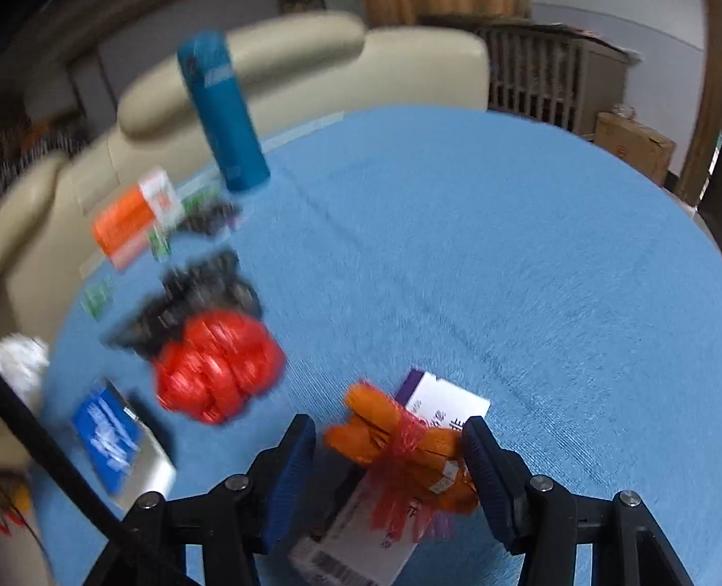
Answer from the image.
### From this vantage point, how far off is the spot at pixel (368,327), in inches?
about 8.2 inches

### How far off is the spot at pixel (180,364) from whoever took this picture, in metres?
about 0.153 metres

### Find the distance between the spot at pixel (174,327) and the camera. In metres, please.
about 0.169 metres

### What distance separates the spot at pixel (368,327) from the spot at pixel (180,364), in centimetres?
about 12.0 centimetres

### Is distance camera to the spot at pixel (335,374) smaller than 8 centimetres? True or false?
false

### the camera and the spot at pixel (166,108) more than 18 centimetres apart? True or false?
true

